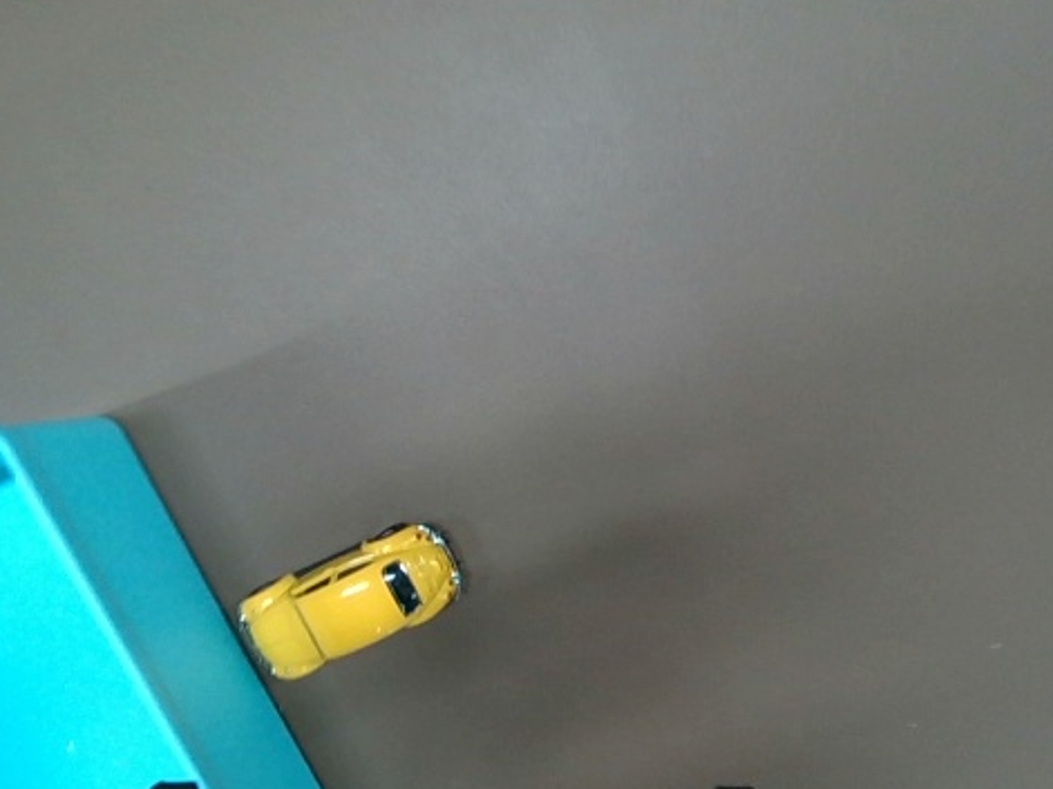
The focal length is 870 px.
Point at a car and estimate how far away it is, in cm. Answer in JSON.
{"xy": [354, 597], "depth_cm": 39.4}
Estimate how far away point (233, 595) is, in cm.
44.0
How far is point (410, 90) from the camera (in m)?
0.385
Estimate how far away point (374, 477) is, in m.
0.424
